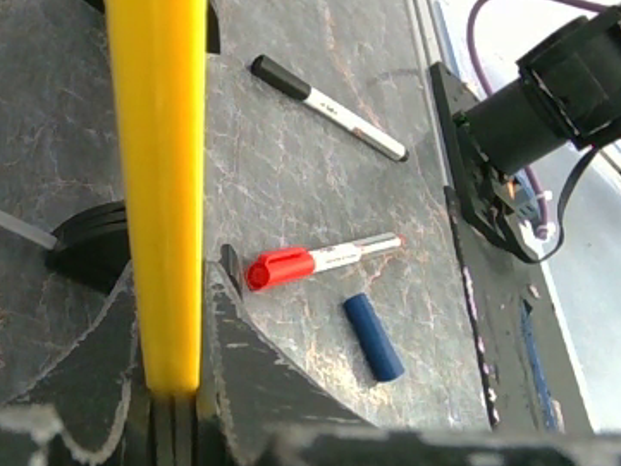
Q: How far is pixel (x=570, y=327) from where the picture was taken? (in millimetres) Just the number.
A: 597
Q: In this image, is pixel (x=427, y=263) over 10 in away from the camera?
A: Yes.
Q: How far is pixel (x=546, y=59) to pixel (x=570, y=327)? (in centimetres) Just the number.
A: 19.9
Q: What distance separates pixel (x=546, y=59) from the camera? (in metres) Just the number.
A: 0.555
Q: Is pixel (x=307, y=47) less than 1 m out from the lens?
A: Yes.
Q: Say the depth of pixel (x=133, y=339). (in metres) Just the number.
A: 0.106
